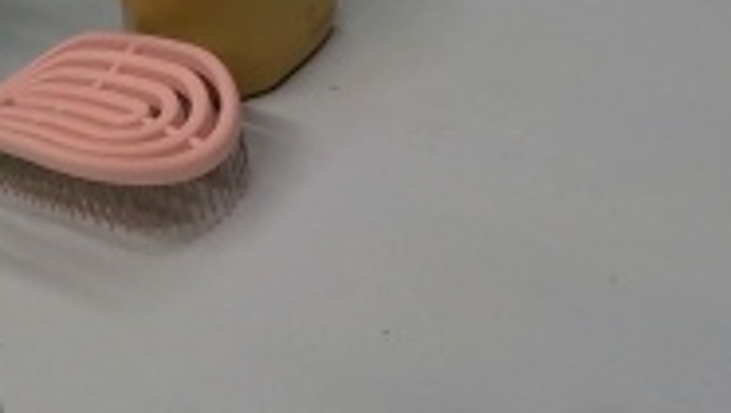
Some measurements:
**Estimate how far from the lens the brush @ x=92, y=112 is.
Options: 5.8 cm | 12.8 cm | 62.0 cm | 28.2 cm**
28.2 cm

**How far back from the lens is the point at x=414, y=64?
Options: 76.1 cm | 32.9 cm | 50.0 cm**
32.9 cm

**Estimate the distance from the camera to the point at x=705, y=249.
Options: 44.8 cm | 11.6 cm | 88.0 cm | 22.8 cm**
22.8 cm

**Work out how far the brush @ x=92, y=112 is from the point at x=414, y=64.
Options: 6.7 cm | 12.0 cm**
12.0 cm

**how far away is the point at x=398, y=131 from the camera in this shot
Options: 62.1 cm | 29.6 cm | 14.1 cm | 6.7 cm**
29.6 cm

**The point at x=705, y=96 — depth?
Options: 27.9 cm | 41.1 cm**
27.9 cm

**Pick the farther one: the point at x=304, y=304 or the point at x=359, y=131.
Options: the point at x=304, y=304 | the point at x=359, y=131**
the point at x=359, y=131

